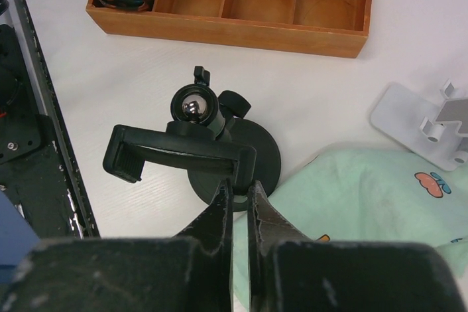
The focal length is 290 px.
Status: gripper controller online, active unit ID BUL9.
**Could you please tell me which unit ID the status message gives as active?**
The active unit ID is BUL9.

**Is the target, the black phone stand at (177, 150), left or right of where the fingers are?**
Left.

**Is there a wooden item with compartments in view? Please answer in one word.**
Yes

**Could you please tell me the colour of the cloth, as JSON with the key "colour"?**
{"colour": "pale green"}

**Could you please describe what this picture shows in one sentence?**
A gripper is at a black stand with a round base on a white surface, with a pale green cloth, a wooden tray with compartments and a light grey stand nearby.

